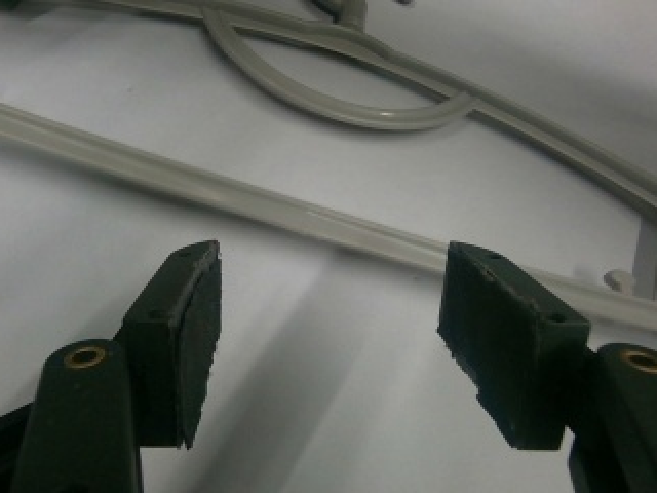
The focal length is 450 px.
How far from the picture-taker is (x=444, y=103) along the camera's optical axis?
0.21 metres

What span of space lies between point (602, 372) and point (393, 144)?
0.447 feet

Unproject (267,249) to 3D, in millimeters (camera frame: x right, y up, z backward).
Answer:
(-21, -1, -150)

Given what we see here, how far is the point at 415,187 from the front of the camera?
181mm

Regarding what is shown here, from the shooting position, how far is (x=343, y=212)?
156 mm

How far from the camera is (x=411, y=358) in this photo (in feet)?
0.48

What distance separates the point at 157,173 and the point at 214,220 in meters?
0.02

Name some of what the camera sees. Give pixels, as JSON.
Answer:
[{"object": "hanger", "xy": [269, 200]}]

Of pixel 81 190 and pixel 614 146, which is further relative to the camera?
pixel 614 146

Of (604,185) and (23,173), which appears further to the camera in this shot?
(604,185)

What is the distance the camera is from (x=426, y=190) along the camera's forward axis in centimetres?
18.2

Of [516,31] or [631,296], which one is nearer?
[631,296]

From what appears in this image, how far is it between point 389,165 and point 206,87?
0.08 meters

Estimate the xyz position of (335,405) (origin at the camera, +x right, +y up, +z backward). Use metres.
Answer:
(0.002, -0.047, -0.132)

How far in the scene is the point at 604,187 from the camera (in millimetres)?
212

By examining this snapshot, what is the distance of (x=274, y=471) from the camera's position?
4.68 inches

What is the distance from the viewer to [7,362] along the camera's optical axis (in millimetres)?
112

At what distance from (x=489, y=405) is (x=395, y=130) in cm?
13.4
